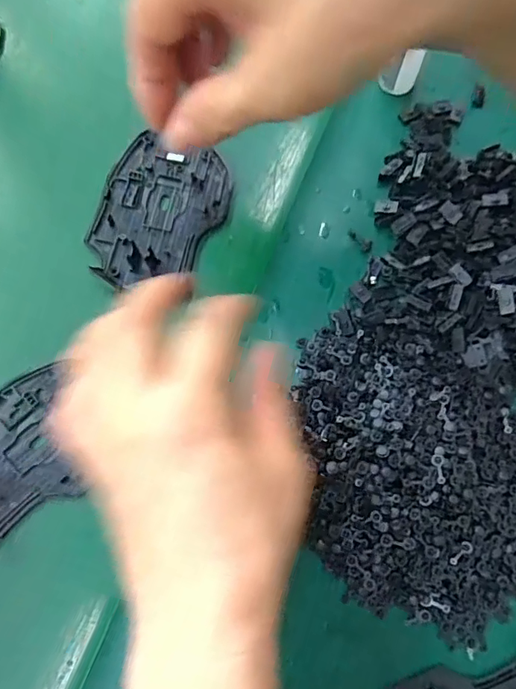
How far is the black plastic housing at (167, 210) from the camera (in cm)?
29.3
